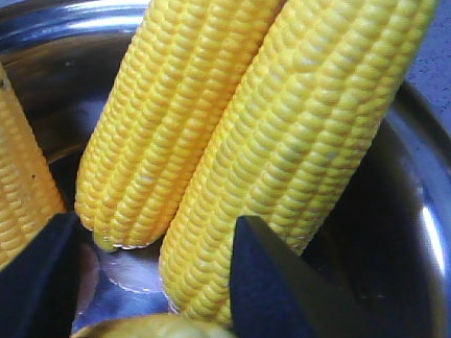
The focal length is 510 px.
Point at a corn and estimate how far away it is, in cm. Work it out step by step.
Location: (313, 96)
Edges: (252, 65), (376, 131)
Span in pixels = √((376 − 252)² + (131 − 65)²) = 140 px
Physical span ≈ 4.3 cm
Depth = focal length × physical span / span in pixels = 510 × 4.3 / 140 = 15.7 cm
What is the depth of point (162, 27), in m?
0.182
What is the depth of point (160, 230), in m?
0.216
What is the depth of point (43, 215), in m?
0.208
